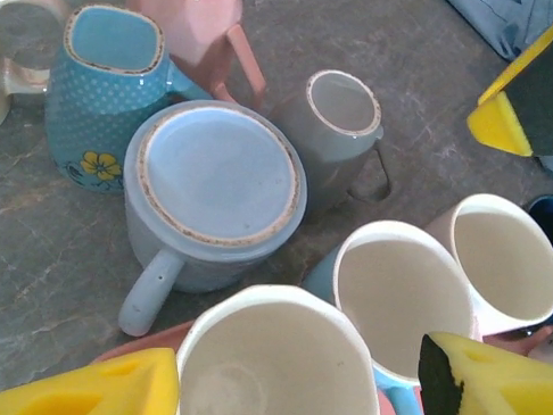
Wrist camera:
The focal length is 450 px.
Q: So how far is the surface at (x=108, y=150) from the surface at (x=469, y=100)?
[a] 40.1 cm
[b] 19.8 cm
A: a
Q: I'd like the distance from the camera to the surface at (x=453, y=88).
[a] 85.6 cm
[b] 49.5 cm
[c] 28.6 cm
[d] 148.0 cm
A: b
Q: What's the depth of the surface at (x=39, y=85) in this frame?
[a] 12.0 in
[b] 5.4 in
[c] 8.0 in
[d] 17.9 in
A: a
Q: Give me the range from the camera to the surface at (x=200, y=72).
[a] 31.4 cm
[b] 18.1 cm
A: a
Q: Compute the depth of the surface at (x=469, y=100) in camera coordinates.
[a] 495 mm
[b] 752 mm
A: a
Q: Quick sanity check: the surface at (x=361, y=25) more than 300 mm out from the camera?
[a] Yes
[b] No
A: a
